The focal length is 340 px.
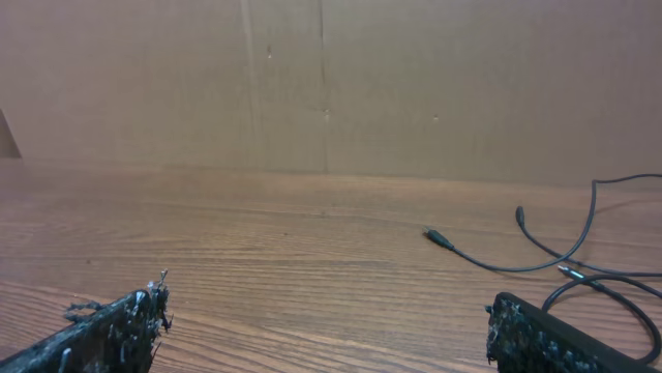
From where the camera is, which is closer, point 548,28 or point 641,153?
point 548,28

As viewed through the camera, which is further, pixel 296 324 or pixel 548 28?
pixel 548 28

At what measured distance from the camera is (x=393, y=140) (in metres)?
0.608

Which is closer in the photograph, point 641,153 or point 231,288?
point 231,288

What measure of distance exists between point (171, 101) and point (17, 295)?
43.1 cm

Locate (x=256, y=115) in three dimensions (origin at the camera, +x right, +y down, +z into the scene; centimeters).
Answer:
(-14.1, -13.6, 65.8)

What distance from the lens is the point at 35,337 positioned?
33.0 cm

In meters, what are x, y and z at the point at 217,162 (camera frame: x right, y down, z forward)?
(-0.238, -0.049, 0.723)

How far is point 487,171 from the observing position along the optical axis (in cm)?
58.7

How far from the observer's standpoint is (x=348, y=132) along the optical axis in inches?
24.56

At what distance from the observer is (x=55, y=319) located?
0.349m

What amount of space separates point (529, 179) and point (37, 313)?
710 millimetres

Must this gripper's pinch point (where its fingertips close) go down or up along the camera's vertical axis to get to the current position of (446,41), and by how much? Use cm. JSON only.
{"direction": "up", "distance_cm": 25.9}

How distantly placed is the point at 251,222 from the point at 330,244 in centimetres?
13.5

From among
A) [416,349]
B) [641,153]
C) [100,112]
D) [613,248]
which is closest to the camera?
[416,349]

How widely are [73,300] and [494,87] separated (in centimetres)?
64.1

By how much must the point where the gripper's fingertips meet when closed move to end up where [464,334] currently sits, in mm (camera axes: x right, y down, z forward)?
(126, 102, 213)

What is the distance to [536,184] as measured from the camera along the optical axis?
569 mm

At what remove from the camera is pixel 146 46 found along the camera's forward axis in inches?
25.85

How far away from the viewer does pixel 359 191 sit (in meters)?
0.586

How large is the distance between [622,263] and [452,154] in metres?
0.281

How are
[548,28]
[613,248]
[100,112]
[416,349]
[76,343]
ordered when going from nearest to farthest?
[76,343]
[416,349]
[613,248]
[548,28]
[100,112]

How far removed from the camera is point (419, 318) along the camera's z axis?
0.326m

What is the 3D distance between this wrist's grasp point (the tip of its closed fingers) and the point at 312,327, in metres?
0.251

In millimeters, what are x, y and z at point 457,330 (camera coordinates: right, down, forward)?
(121, 135, 311)

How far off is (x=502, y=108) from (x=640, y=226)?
0.245 m

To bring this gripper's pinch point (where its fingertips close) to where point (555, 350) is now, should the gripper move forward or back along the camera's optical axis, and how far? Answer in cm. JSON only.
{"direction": "back", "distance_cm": 2.6}
